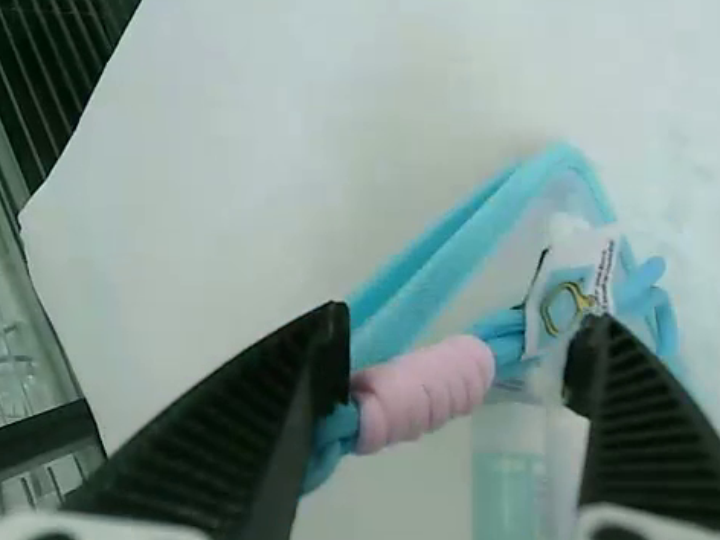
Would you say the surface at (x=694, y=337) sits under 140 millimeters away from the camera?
no
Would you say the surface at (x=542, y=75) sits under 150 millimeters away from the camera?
no
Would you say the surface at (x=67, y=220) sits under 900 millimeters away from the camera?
yes
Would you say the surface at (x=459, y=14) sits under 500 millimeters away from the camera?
yes
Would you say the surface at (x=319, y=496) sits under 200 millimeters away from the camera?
no
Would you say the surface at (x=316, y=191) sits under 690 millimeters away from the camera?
yes
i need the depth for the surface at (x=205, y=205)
455 millimeters
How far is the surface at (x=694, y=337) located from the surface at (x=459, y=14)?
162 millimeters
